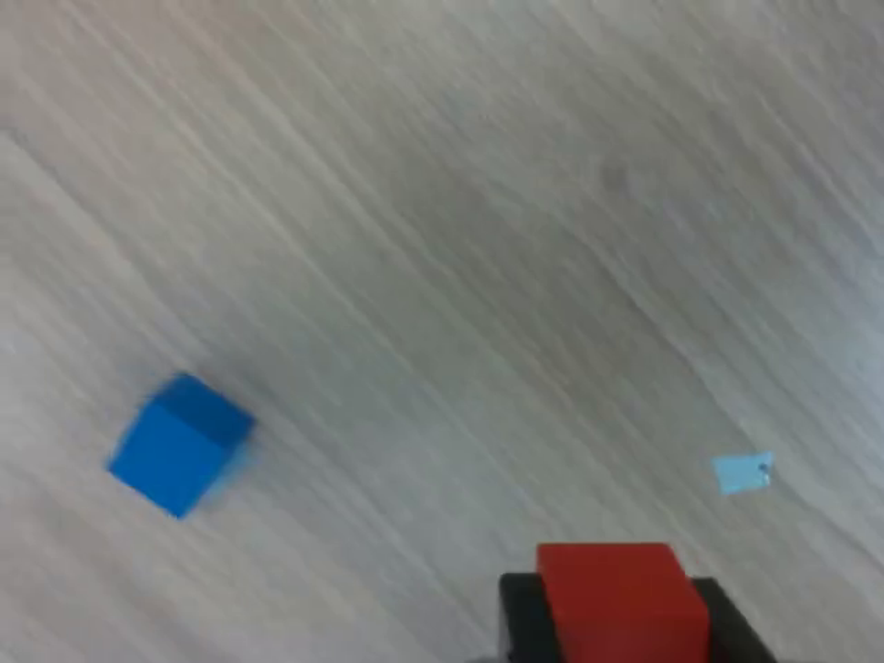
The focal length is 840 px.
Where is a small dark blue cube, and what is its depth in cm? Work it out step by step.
Pixel: (188, 431)
Edge pixels: (145, 495), (215, 393)
Size in pixels = sqrt((215 - 145)^2 + (495 - 393)^2) = 124 px
True size ≈ 3.4 cm
Depth = focal length * true size / size in pixels = 840 * 3.4 / 124 = 23.0 cm
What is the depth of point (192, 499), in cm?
22.7
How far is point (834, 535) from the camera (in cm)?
23.7
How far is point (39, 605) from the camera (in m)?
0.272
